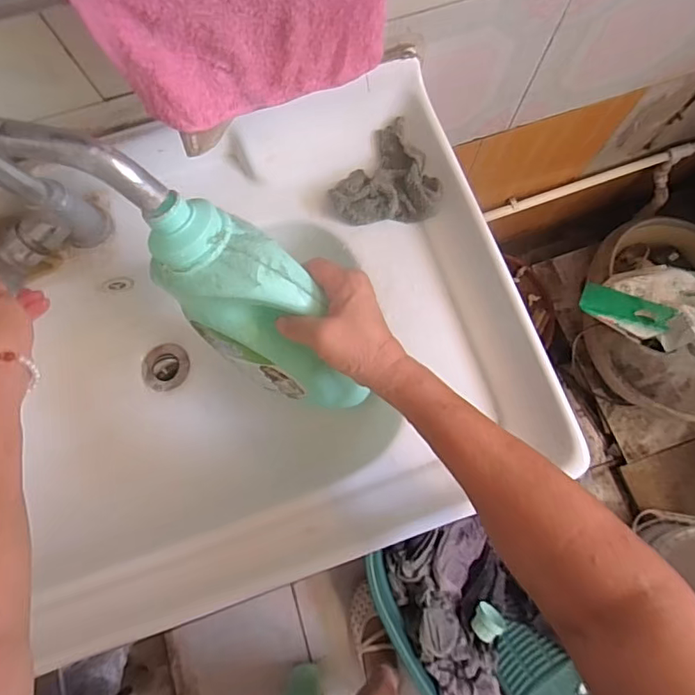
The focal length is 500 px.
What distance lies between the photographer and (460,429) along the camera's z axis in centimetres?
35.4

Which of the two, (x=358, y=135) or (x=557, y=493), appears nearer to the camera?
(x=557, y=493)

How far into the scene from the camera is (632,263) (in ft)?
4.198

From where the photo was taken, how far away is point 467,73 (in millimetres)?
594

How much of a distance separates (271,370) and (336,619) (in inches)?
38.32

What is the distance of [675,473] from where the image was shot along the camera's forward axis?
4.173 ft

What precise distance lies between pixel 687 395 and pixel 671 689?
986mm

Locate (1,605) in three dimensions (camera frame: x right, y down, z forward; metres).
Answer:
(-0.194, 0.141, 0.308)

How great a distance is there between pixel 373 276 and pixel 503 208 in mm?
690

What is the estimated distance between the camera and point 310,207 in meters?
0.562

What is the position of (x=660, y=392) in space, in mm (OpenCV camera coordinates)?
(664, 87, 1086)

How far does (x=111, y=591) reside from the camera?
0.607 metres

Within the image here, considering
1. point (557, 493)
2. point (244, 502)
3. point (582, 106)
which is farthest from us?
point (582, 106)

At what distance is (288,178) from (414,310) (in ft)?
0.686

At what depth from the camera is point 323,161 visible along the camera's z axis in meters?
0.555

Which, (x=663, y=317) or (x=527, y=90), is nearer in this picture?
(x=527, y=90)

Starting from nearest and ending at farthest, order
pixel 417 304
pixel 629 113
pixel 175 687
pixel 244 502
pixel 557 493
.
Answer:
pixel 557 493
pixel 417 304
pixel 244 502
pixel 629 113
pixel 175 687

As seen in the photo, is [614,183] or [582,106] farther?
[614,183]

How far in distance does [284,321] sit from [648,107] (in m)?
0.890

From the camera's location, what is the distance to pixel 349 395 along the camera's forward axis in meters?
0.504

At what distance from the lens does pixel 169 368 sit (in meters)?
0.660

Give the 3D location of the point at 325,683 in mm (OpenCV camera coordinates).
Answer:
(-47, 728, 1232)

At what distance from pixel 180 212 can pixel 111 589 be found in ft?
1.531
